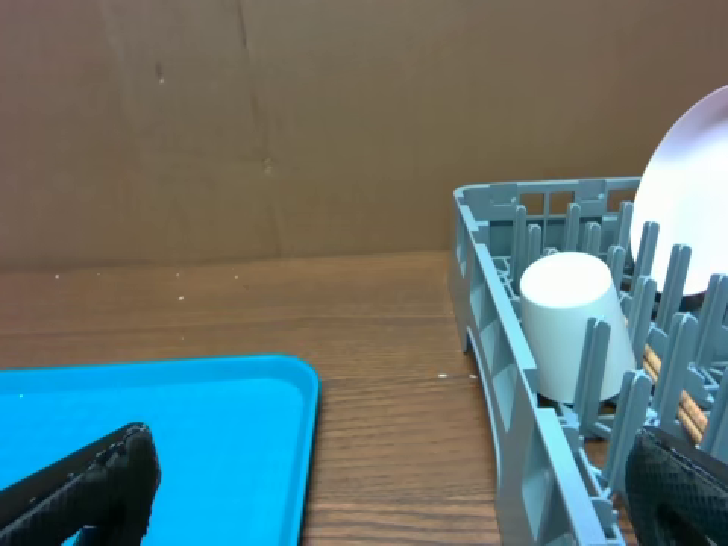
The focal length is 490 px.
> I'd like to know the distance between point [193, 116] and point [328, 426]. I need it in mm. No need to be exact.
395 millimeters.
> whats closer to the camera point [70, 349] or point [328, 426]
Point [328, 426].
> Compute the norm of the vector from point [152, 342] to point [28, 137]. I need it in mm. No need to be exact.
311 millimeters.
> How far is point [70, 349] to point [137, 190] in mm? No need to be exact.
216 millimeters.
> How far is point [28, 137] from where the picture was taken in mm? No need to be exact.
590 millimeters.
